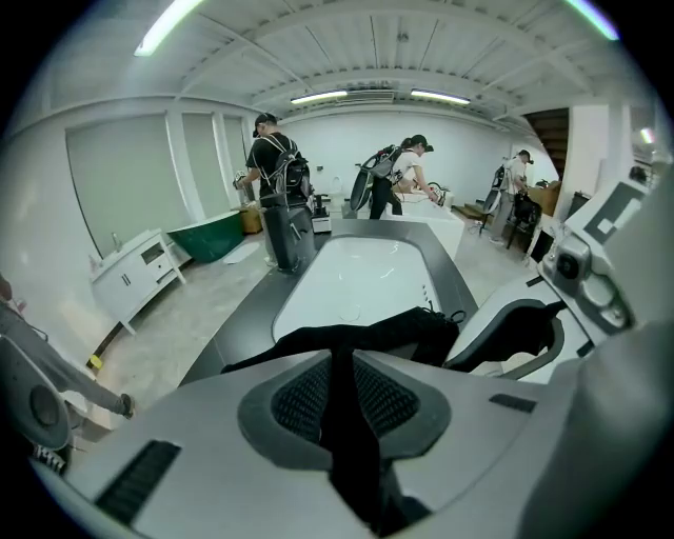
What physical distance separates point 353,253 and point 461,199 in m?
5.200

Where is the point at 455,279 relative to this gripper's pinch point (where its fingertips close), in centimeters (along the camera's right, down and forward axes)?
(26.4, -3.7, 22.0)

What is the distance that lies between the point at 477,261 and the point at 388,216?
1.567m

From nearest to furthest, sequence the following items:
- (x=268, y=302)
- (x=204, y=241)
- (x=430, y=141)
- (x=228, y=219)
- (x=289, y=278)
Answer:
(x=268, y=302) → (x=289, y=278) → (x=204, y=241) → (x=228, y=219) → (x=430, y=141)

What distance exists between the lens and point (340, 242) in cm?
53.3

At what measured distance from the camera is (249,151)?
9.343 ft

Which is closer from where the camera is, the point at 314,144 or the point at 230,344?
the point at 230,344

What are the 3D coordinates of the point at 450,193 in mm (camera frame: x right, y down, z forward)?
(2841, -2066, 3403)

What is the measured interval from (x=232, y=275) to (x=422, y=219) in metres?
2.199

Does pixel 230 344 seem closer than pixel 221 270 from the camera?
Yes

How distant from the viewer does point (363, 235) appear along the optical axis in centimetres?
56.0

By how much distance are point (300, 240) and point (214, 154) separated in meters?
3.419

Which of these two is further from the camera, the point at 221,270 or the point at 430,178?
the point at 430,178

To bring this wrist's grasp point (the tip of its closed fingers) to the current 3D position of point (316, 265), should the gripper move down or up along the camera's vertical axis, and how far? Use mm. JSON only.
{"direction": "up", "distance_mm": 72}

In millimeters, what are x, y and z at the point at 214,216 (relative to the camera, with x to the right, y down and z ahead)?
(-2350, -1054, 2429)

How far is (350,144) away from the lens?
3621 mm

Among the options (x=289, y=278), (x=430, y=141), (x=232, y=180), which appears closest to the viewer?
(x=289, y=278)

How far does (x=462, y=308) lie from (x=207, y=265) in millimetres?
2795

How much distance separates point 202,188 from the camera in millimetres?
2080

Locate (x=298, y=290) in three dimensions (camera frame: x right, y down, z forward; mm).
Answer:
(-92, 38, 342)

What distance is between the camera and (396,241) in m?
0.517

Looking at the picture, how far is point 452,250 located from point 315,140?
4.516 m

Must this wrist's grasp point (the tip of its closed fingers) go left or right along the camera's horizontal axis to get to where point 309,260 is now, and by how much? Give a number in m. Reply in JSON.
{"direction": "left", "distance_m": 0.094}

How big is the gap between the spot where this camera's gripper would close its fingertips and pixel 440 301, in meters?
0.260

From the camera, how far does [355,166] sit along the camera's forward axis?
12.985 feet

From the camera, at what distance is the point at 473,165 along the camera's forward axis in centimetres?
310.1

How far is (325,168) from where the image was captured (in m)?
4.114
